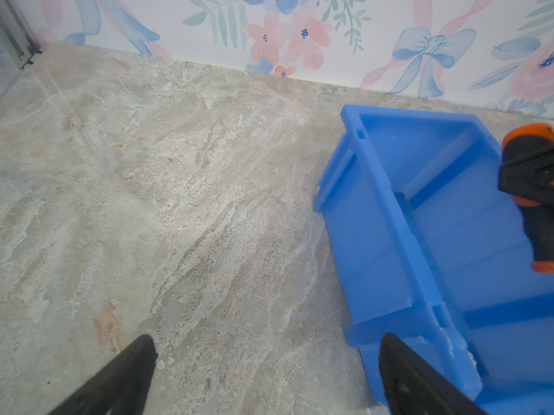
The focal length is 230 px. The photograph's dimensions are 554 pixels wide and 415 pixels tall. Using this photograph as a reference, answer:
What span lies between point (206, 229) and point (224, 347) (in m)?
0.109

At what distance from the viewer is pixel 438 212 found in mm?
288

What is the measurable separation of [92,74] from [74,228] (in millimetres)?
247

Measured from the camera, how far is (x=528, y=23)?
428mm

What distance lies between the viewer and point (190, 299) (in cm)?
21.1

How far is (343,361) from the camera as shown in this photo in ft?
0.687

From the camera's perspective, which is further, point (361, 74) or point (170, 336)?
point (361, 74)

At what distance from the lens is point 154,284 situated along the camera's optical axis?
0.695ft

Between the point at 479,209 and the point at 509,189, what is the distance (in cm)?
12.4

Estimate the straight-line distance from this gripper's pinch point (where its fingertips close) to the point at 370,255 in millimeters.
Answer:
129

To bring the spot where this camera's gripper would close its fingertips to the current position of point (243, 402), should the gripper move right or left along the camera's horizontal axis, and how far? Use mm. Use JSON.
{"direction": "left", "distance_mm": 22}

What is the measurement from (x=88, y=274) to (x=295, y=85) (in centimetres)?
39.6

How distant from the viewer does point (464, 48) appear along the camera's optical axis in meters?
0.450

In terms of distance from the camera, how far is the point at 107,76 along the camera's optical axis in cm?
34.3

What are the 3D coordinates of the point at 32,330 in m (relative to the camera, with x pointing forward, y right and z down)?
(0.177, -0.197, 0.093)

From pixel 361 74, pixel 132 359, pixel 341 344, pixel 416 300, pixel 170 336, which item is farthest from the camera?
pixel 361 74

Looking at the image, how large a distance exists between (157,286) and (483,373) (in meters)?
0.319

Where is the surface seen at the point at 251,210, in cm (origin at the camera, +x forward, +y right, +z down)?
(27.3, -3.1, 0.4)

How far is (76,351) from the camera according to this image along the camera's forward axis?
0.576ft

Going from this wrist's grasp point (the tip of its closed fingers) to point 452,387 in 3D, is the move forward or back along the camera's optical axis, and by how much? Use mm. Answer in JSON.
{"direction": "back", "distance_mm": 25}

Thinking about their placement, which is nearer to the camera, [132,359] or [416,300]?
[132,359]

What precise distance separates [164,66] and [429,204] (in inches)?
17.27

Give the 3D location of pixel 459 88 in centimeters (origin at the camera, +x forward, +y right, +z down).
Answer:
(50.9, 38.0, -23.2)

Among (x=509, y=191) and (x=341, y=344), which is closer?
(x=509, y=191)

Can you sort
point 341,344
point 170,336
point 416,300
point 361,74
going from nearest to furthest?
point 416,300, point 170,336, point 341,344, point 361,74

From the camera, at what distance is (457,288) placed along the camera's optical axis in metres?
0.262

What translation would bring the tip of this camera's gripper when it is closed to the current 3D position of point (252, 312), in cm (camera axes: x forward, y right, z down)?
(12.3, -1.9, 3.9)
